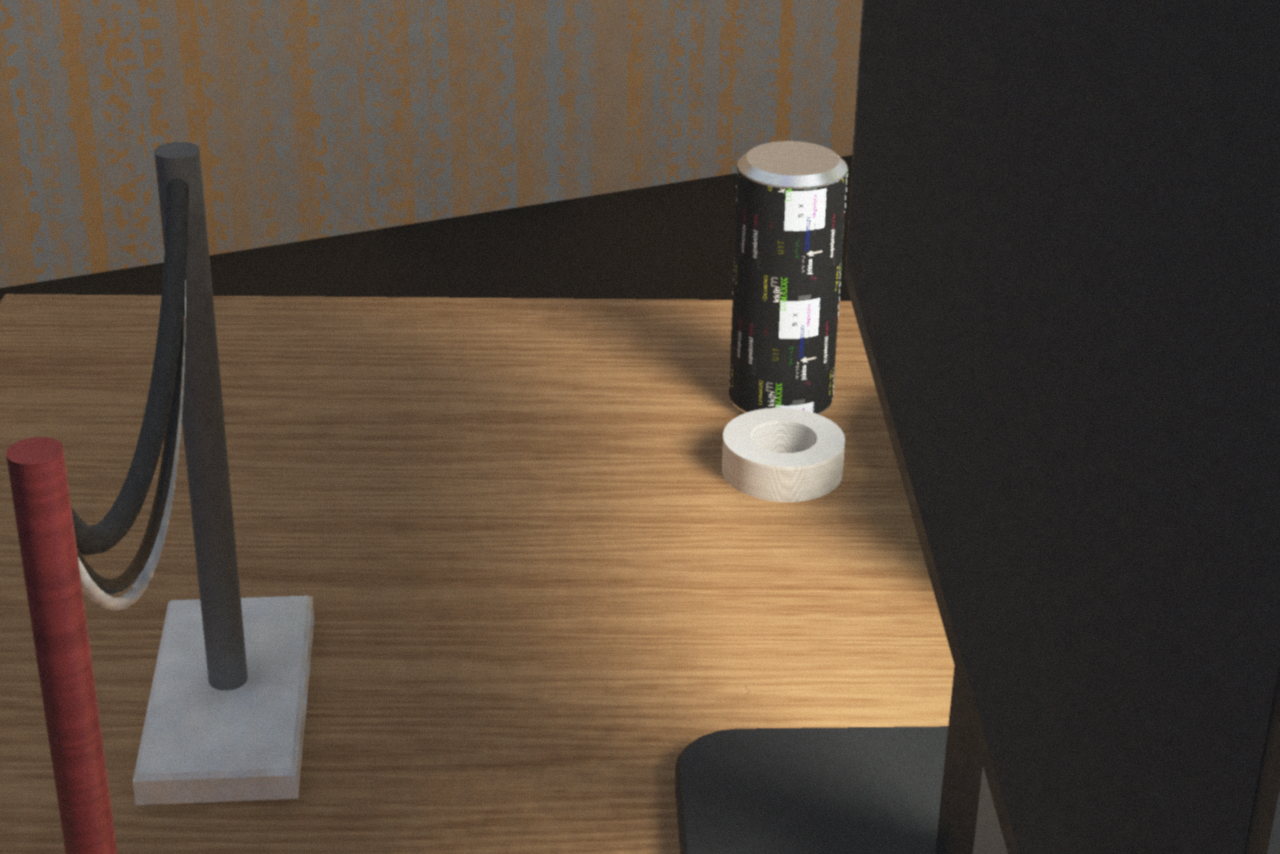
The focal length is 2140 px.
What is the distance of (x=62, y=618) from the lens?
0.50m

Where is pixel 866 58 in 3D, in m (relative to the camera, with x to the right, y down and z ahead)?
(0.091, -0.148, 0.857)

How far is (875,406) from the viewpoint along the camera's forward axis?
3.588 feet

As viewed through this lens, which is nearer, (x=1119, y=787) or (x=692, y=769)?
(x=1119, y=787)

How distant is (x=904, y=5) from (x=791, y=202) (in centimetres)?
25.6

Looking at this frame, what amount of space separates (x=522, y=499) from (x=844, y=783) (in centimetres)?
26.0

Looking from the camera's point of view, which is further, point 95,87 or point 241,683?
point 95,87

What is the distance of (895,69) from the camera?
784 mm

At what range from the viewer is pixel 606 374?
44.12 inches

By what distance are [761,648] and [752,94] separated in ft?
9.05

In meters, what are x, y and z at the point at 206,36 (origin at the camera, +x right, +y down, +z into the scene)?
(-0.640, -0.576, 3.154)

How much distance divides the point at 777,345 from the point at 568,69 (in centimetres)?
243.6

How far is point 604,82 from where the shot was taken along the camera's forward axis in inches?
136.11

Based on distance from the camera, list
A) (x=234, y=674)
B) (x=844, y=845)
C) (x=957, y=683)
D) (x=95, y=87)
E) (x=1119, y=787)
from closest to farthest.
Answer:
1. (x=1119, y=787)
2. (x=957, y=683)
3. (x=844, y=845)
4. (x=234, y=674)
5. (x=95, y=87)

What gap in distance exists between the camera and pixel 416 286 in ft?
10.58

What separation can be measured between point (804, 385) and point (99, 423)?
352 millimetres

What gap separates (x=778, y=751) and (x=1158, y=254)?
1.373 ft

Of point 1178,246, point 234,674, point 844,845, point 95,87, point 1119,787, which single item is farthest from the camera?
point 95,87

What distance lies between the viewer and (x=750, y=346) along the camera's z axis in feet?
3.47

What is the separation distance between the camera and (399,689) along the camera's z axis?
87.3 centimetres

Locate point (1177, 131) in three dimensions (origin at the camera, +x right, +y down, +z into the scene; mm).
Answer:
(107, -59, 427)

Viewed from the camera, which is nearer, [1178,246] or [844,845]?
[1178,246]

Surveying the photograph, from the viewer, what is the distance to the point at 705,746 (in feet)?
2.71
